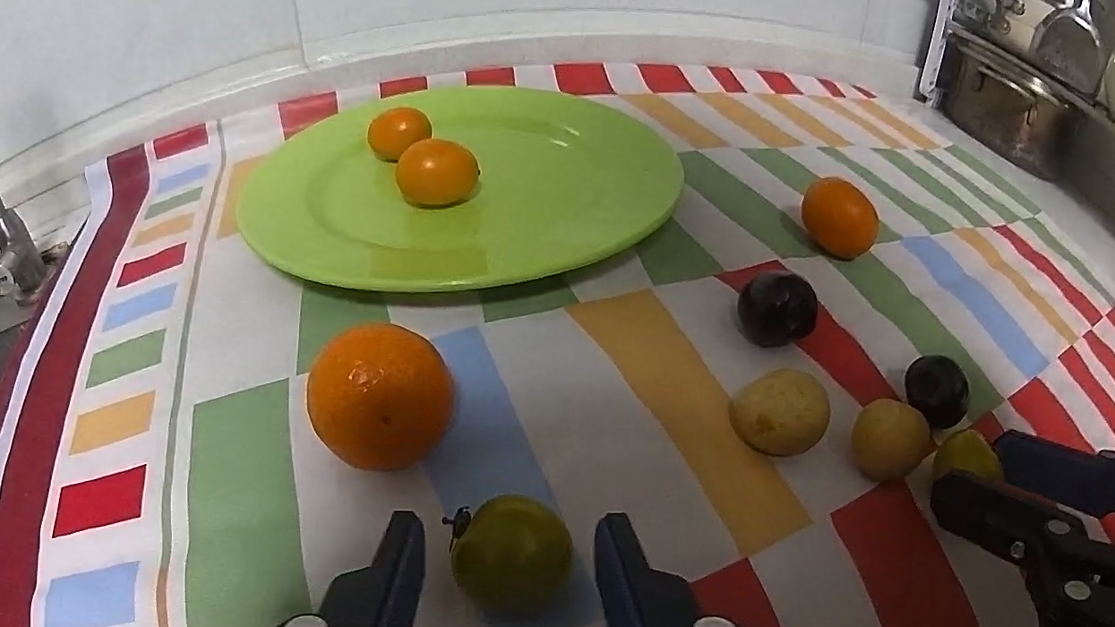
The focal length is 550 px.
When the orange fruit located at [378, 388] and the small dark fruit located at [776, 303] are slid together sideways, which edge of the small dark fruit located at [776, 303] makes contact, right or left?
left
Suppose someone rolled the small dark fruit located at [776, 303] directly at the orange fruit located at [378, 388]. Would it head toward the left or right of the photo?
left
